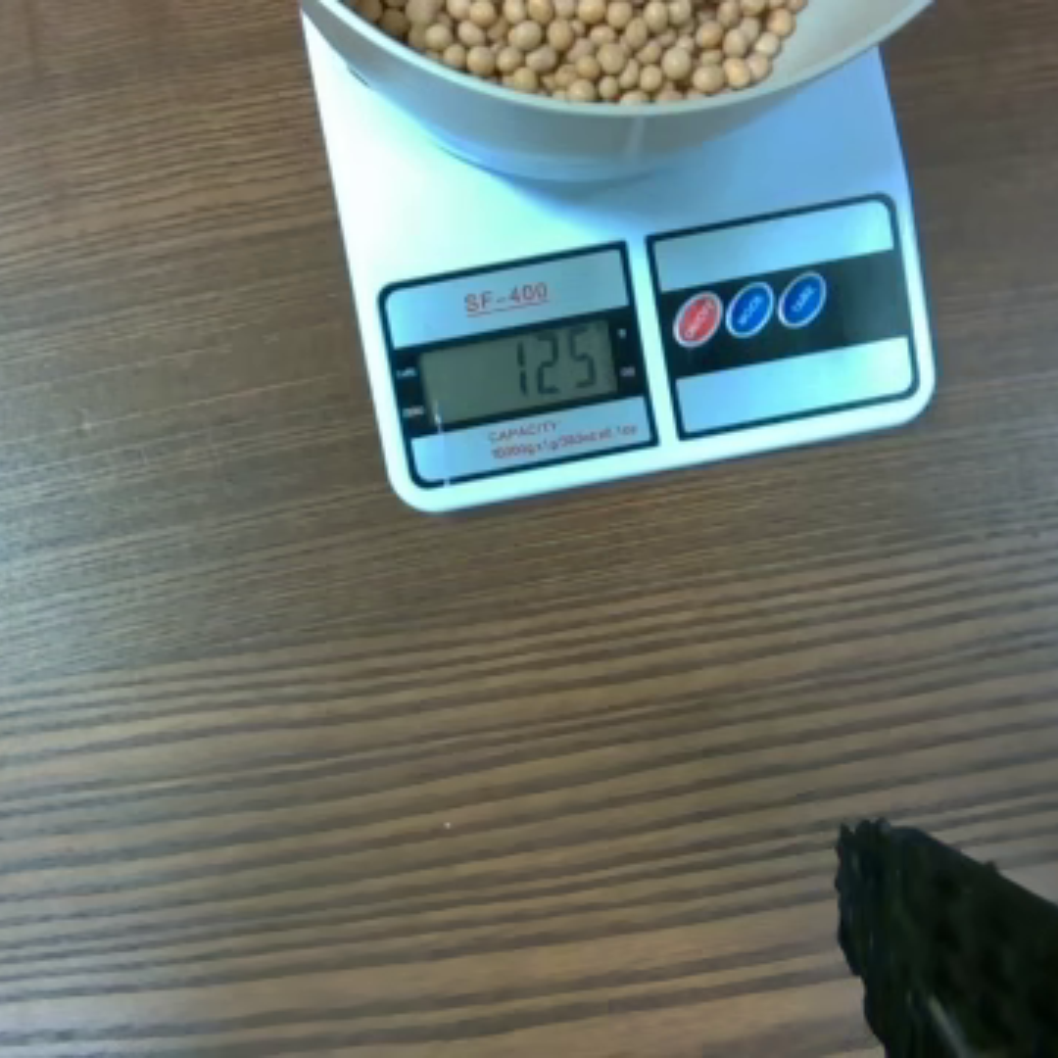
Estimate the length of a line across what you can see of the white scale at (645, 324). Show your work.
Real size ≈ 15.1 cm
Edges: (352, 272), (904, 170)
Size in pixels = √((904 - 352)² + (272 - 170)²) = 561 px
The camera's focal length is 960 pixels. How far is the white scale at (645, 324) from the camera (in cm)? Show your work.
Distance from the camera = focal length · real size / size in pixels = 960 · 15.1 / 561 = 25.8 cm
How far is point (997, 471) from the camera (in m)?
0.27
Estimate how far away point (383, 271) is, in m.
0.26
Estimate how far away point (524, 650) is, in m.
0.27
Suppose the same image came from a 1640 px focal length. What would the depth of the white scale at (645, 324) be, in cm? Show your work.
Distance from the camera = focal length · real size / size in pixels = 1640 · 15.1 / 561 = 44.1 cm
